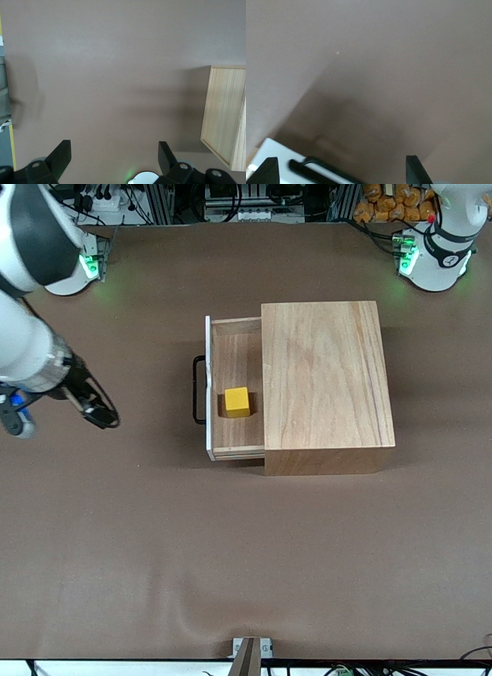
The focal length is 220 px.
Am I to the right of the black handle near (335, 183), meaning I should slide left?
yes
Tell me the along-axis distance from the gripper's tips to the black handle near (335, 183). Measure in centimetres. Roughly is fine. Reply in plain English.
Still 21 cm.
